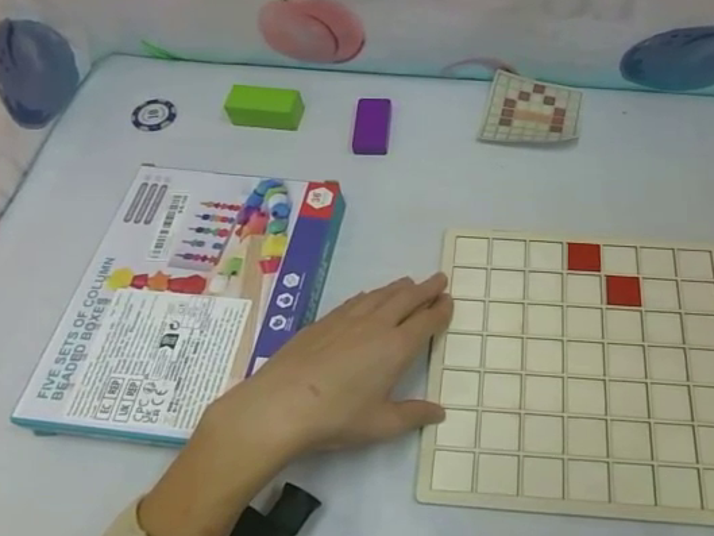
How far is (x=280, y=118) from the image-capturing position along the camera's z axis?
23.38 inches

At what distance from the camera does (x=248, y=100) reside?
585 mm

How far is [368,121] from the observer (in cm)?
58.0

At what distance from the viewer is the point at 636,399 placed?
0.44 m

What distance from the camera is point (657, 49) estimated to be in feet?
1.65

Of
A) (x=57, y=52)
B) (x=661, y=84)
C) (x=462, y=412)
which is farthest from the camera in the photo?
(x=57, y=52)

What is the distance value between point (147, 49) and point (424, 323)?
1.379 ft

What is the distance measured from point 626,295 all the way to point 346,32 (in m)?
0.34

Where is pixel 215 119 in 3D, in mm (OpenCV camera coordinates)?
(-130, -154, 618)

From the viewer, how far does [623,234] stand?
1.634 ft

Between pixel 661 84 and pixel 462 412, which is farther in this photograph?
pixel 661 84

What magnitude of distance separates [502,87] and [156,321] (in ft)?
1.20

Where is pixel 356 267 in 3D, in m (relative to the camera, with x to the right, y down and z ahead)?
(0.001, -0.001, 0.522)

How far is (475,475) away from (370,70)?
15.67 inches

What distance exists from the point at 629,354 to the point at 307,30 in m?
0.40

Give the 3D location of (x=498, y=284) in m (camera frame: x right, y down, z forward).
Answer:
(0.110, 0.015, 0.497)

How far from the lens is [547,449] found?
443 mm

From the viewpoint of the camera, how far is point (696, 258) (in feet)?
1.57

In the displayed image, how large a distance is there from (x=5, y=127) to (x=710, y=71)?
59.4 centimetres

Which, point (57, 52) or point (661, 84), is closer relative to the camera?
point (661, 84)

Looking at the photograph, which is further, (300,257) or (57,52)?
(57,52)

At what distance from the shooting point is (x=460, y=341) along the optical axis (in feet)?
1.58

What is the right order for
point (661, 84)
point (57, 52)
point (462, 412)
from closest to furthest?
point (462, 412)
point (661, 84)
point (57, 52)
